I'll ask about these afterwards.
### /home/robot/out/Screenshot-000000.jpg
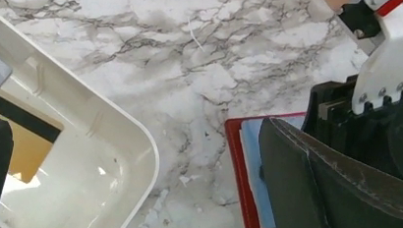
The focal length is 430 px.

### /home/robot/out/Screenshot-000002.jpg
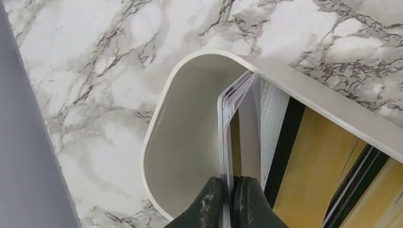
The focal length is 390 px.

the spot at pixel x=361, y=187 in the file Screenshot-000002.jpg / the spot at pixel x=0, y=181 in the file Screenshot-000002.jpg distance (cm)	34
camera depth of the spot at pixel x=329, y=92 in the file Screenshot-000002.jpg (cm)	23
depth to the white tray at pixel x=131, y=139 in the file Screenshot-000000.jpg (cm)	31
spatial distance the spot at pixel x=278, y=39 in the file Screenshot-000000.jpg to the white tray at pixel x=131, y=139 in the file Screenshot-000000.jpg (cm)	21
